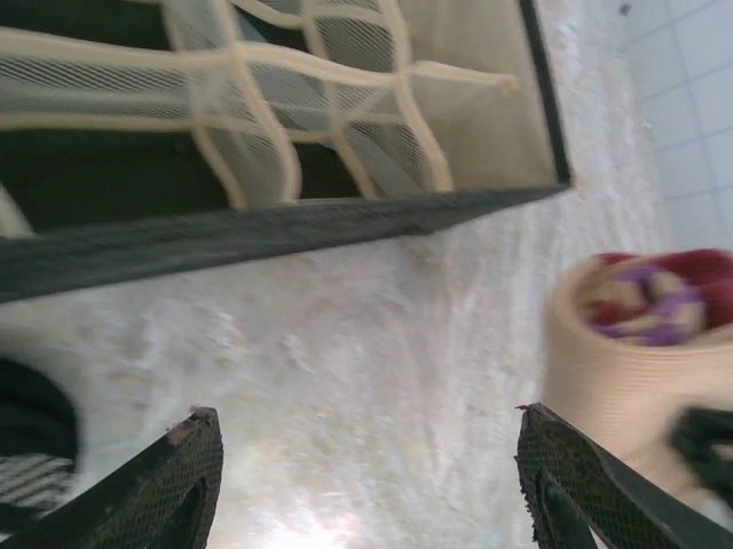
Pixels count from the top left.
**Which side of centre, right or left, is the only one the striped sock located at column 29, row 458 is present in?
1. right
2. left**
2

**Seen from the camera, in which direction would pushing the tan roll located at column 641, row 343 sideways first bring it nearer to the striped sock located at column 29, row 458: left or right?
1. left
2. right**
1

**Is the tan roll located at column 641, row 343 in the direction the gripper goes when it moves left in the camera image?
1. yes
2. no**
2

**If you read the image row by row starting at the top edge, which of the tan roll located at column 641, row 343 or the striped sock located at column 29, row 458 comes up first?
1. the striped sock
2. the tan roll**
2

